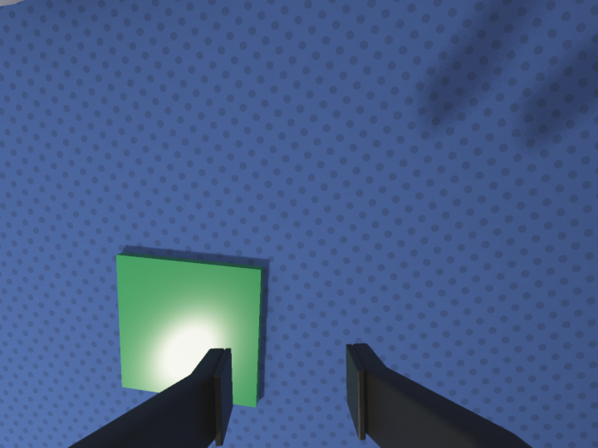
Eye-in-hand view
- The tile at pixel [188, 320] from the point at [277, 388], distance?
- That's roughly 8.2 centimeters.
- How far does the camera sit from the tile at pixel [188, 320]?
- 27.8 centimeters, roughly.
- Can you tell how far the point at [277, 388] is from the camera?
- Approximately 28.6 centimeters.
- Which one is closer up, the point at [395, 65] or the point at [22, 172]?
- That's the point at [395, 65].
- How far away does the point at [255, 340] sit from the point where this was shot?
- About 27.3 centimeters.
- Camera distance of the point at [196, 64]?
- It's 24.8 centimeters away.
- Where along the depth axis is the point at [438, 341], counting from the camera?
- Approximately 26.1 centimeters.
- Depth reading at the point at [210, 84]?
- 25.0 centimeters, roughly.
